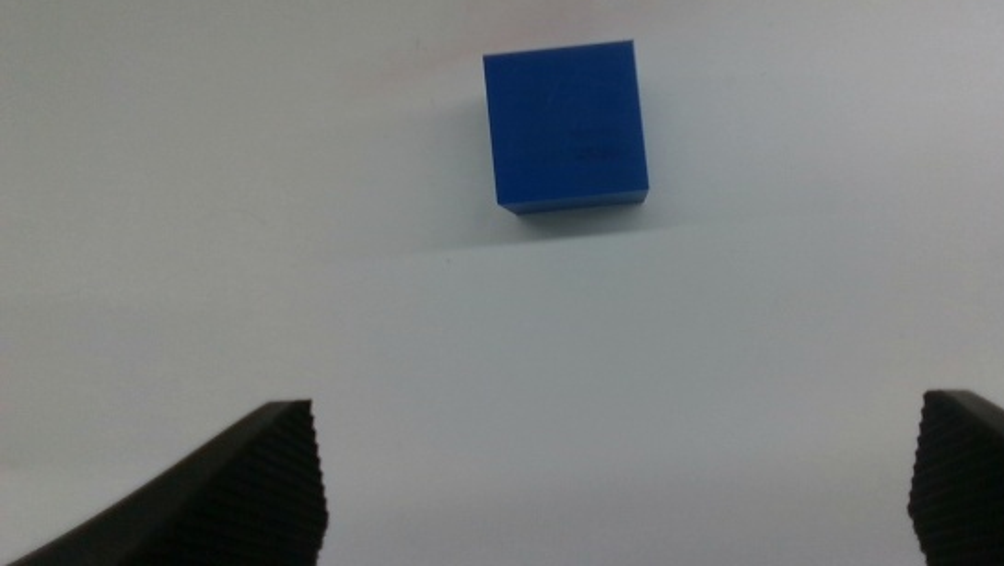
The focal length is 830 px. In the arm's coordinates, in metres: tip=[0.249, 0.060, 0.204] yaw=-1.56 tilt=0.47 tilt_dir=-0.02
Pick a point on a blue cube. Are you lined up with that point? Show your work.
Blue cube: at (562, 93)
Where the gripper would land: (598, 386)
Offset right in the image ≈ -0.012 m
Offset up in the image ≈ 0.095 m
Image right, in the arm's axes = (cos(yaw), sin(yaw)) = (cos(-1.56), sin(-1.56)) = (0.011, -1.000)
Image up, in the arm's axes = (-sin(yaw), cos(yaw)) = (1.000, 0.011)
Move = offset right · image right + offset up · image up = -0.012 · (0.011, -1.000) + 0.095 · (1.000, 0.011) = (0.095, 0.013) m
New position = tip + move = (0.249, 0.060) + (0.095, 0.013) = (0.344, 0.073) m
Length of the move = √(0.095² + 0.013²) = 0.096 m
Lined up (within 0.02 m)? 0.096 ≥ 0.02, so no
